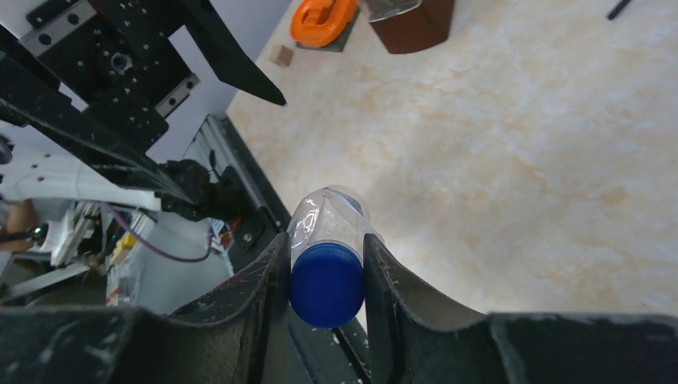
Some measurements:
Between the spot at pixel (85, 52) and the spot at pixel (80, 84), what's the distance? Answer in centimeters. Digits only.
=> 2.1
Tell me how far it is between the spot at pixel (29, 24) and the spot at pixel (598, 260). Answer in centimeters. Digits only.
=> 43.2
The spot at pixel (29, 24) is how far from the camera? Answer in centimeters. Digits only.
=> 19.5
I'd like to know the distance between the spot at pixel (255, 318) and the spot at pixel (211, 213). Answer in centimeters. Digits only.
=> 55.8
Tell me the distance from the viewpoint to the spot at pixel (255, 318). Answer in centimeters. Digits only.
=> 7.6
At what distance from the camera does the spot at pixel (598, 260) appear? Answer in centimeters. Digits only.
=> 28.7
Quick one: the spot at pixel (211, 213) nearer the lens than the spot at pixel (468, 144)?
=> no
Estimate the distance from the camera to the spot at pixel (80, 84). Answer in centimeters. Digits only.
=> 22.4
